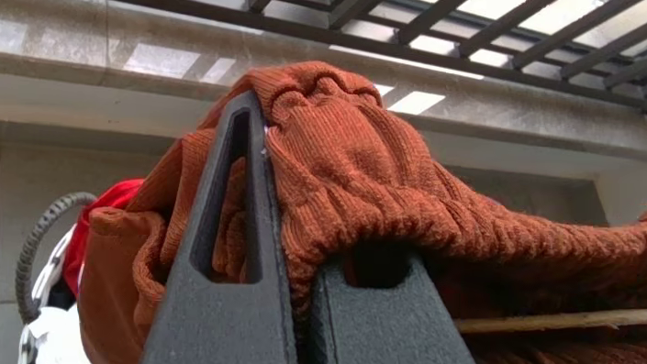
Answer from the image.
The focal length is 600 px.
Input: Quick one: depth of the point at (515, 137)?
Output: The point at (515, 137) sits about 118.0 cm away.
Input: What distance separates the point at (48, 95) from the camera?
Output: Around 77.9 cm.
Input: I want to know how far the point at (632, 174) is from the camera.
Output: It's 148.2 cm away.
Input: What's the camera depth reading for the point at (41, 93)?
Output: It's 77.1 cm away.
